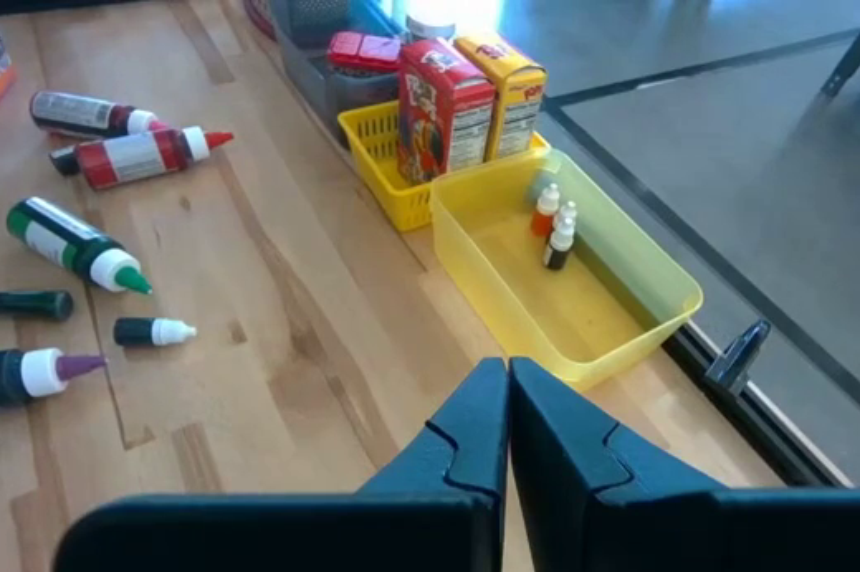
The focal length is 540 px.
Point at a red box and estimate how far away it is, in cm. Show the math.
Position in the image: (445, 90)
Opposite edges: (446, 42), (446, 171)
Span in the image = 171 - 42 = 129 px
Actual span ~ 9.5 cm
Distance = focal length * actual span / span in the image = 540 * 9.5 / 129 = 39.8 cm
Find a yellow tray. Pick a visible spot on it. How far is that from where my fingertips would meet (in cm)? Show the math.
Where the fingertips would meet: pixel (518, 385), depth ~ 10.9 cm
Yellow tray: pixel (581, 316), depth ~ 42.1 cm
Ahead = object depth - fingertip depth = 42.1 - 10.9 = 31.2 cm
Right of the fingertips ~ 8.0 cm
Down from the fingertips ~ -0.1 cm
Distance = sqrt(ahead**2 + right**2 + down**2) = sqrt(31.2**2 + 8.0**2 + (-0.1)**2) = 32.2 cm
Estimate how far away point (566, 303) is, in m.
0.427
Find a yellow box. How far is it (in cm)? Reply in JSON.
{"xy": [508, 66], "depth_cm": 39.7}
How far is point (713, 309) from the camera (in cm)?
157.5
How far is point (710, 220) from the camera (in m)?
1.827
